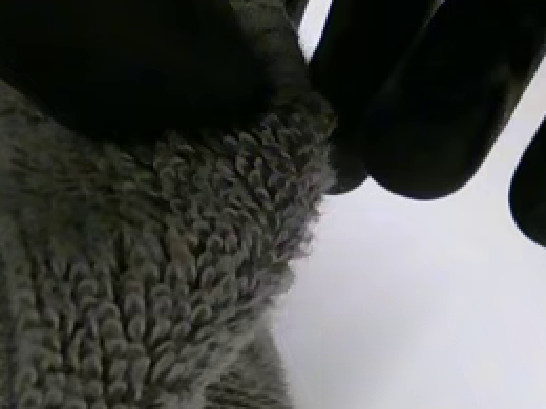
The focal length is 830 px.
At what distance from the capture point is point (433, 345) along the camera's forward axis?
1.114ft

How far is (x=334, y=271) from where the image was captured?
0.333 m

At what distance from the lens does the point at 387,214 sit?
37.3 centimetres

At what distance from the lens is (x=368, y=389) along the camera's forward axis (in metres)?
0.309

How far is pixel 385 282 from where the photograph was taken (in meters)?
0.345

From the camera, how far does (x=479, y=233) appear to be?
403 millimetres

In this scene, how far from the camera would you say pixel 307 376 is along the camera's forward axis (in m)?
0.298
